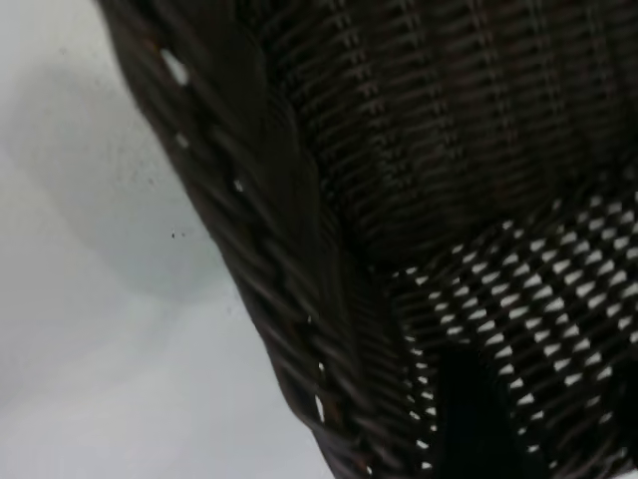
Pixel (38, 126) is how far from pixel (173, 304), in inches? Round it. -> 3 inches
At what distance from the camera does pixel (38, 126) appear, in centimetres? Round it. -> 20 centimetres
